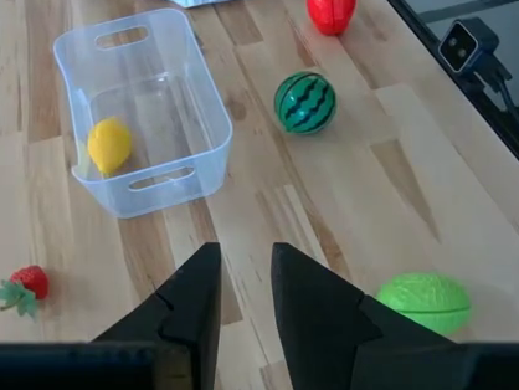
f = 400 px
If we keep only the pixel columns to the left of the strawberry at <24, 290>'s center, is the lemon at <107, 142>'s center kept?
no
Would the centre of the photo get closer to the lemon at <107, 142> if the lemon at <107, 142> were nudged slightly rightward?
yes
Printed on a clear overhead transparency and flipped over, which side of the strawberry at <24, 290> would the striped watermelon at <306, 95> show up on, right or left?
left
